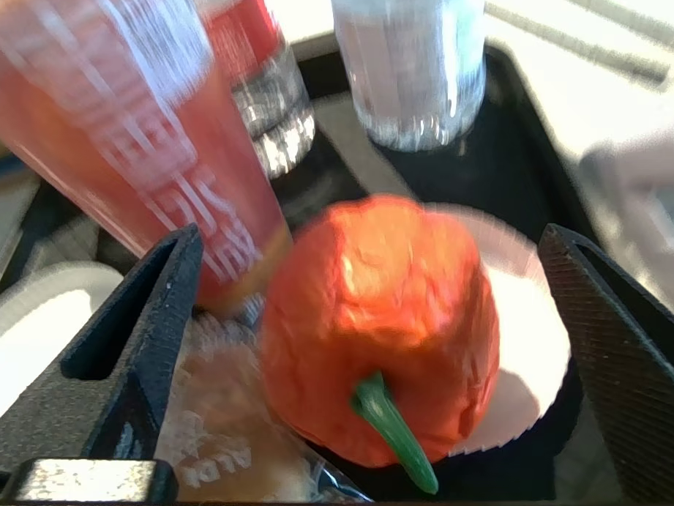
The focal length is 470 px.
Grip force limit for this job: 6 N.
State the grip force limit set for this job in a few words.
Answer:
6 N
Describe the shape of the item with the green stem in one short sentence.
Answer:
It is roundish and lumpy, with a wrinkled surface.
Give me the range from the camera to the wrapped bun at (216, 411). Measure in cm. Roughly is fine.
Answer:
16 cm
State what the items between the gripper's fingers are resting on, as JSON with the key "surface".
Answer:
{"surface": "black tray"}
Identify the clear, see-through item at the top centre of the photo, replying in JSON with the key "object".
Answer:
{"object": "clear bottle"}
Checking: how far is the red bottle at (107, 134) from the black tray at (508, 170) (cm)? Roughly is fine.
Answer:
18 cm
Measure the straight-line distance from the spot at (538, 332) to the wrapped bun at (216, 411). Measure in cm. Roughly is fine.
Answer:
11 cm
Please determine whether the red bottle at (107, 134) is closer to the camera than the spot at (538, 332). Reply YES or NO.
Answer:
YES
